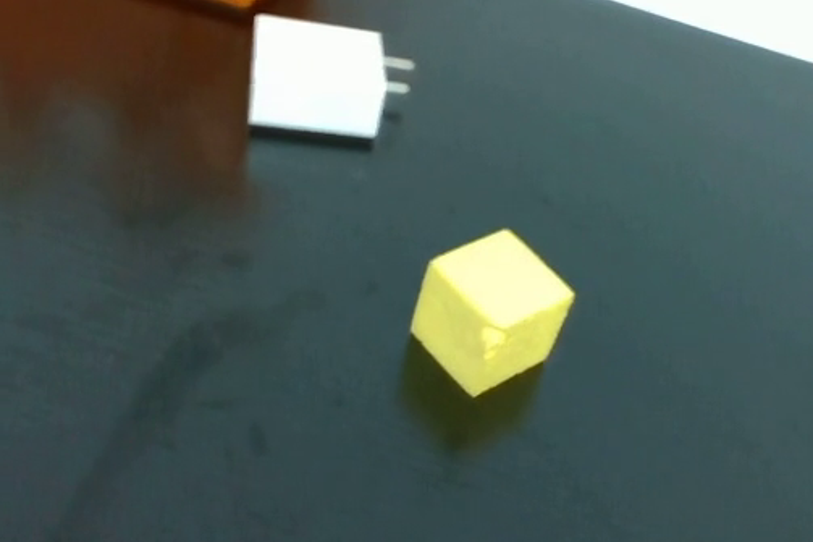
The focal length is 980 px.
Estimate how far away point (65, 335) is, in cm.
31.6
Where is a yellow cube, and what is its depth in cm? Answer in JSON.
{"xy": [493, 304], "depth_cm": 33.1}
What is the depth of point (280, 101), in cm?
41.1
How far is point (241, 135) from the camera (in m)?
0.414
